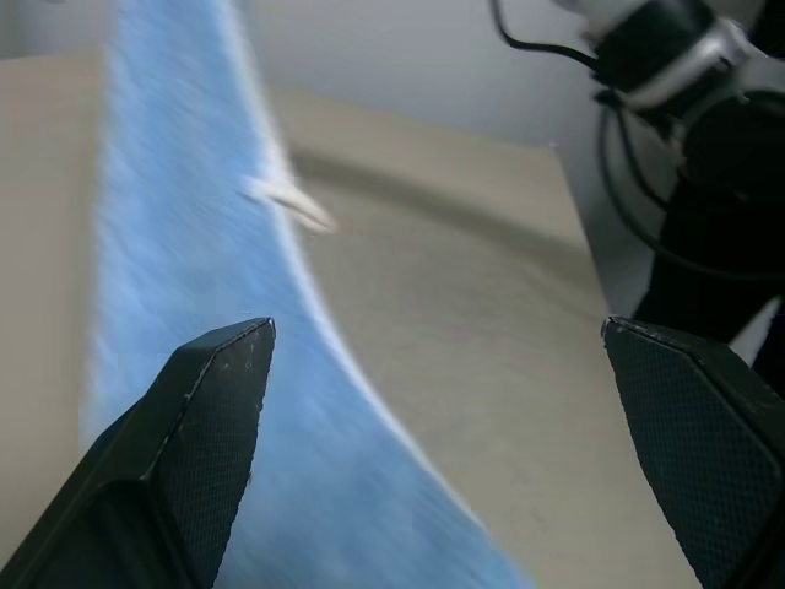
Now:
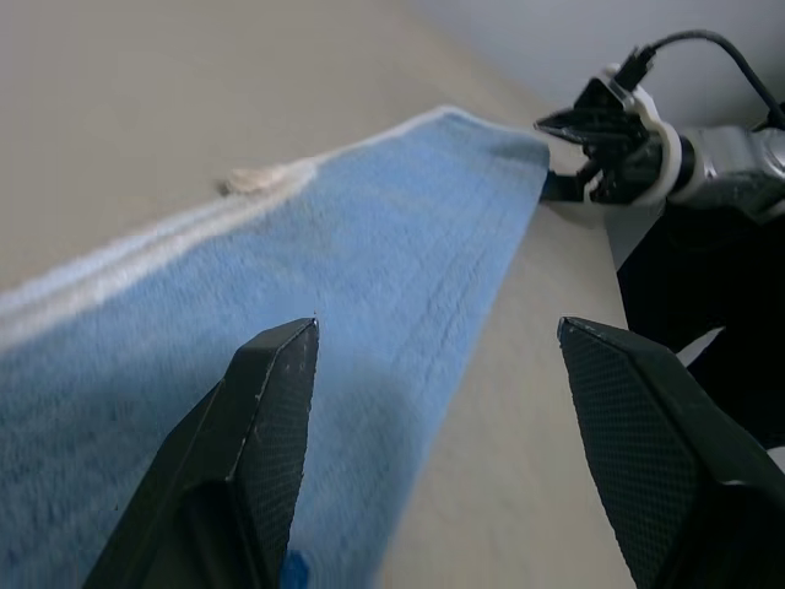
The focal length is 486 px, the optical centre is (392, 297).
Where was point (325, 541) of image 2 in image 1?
moved
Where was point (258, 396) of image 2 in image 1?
on the gripper
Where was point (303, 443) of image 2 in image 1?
on the gripper
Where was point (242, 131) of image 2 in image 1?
hidden
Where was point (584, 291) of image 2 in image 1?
[573, 382]
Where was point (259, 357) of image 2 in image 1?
on the gripper
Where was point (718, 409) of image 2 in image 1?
on the gripper
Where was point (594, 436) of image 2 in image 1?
on the gripper
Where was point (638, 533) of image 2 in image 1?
on the gripper
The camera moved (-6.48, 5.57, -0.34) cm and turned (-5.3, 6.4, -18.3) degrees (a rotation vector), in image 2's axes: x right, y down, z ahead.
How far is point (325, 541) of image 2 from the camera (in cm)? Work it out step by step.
Match in image 1: it moved, so can't triangulate
Depth: about 11.3 cm
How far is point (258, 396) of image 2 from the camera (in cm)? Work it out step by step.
Match in image 1: it moves with the camera, so can't triangulate
Depth: about 6.8 cm
